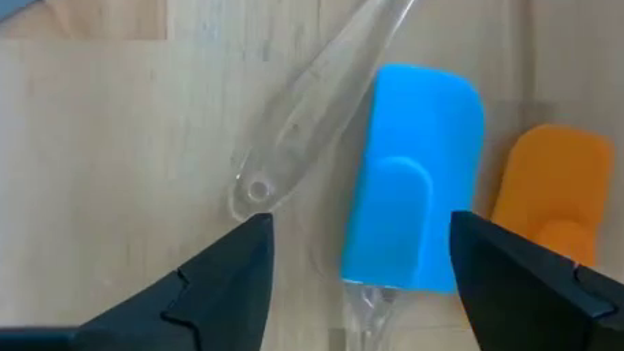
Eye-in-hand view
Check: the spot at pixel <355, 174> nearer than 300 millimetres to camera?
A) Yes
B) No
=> A
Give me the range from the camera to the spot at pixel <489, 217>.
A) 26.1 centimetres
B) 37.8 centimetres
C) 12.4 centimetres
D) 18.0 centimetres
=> C
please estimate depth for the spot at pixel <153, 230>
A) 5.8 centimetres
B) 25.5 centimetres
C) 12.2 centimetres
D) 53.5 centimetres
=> C
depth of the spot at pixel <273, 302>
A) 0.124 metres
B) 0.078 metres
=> A
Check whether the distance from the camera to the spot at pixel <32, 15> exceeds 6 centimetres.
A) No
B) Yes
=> B
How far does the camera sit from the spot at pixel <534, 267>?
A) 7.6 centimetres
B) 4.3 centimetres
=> A
